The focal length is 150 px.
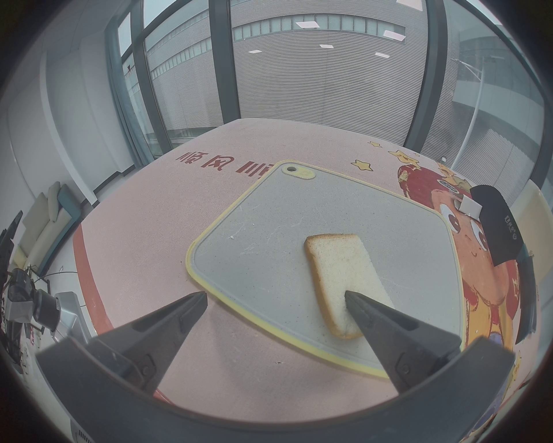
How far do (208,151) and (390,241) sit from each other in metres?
0.342

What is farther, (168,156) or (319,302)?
(168,156)

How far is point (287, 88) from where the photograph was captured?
917 mm

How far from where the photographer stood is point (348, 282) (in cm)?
9.4

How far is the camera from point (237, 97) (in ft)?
3.533

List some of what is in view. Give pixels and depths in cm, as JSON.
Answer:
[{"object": "grey cutting board", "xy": [259, 242], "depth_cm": 12.9}, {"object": "bread", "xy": [343, 277], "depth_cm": 9.7}]

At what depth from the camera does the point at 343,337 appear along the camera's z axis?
0.072m

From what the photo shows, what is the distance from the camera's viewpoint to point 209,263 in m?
0.116

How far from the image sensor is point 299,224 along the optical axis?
0.464 feet

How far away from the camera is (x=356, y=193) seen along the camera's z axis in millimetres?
173

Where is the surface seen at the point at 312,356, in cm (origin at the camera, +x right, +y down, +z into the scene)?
(2.3, 8.4, 7.3)

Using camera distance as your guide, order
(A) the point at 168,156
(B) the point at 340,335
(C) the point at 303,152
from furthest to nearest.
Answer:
(A) the point at 168,156
(C) the point at 303,152
(B) the point at 340,335

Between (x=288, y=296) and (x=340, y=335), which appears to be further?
(x=288, y=296)

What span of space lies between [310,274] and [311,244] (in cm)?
2.3

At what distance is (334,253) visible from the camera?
0.360 ft

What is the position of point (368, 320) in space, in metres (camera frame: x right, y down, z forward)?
(0.052, 0.055, 0.066)

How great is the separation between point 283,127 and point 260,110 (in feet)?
3.450

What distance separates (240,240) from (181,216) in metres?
0.085
